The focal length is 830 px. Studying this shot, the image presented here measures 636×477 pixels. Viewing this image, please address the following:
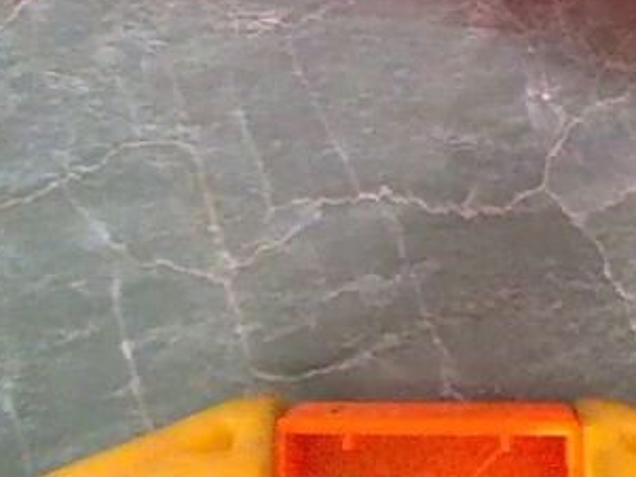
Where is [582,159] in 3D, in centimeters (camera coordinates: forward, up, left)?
(9.6, 0.9, -3.2)

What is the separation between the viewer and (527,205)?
0.097 meters

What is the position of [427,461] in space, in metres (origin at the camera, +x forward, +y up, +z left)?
(0.087, -0.023, -0.012)

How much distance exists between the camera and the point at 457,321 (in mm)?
100

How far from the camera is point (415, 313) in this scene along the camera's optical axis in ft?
0.330

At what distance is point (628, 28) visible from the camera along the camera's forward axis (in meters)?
0.094

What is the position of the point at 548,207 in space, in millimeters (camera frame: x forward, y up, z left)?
(97, 4, -28)

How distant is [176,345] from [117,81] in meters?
0.034

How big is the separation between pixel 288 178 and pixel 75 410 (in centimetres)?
3.9

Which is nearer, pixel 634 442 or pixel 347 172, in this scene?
pixel 634 442

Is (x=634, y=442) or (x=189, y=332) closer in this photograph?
(x=634, y=442)

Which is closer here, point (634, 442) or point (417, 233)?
point (634, 442)

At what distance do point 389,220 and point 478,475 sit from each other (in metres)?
0.031

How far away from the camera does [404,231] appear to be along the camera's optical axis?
0.101 meters

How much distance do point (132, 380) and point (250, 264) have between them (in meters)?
0.020

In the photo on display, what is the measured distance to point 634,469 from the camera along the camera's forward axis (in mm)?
75

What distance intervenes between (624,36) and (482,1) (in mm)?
18

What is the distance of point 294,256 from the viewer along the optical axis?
104 millimetres

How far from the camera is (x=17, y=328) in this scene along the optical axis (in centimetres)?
11.1

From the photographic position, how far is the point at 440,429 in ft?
0.278

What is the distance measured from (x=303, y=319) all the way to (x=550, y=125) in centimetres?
3.8
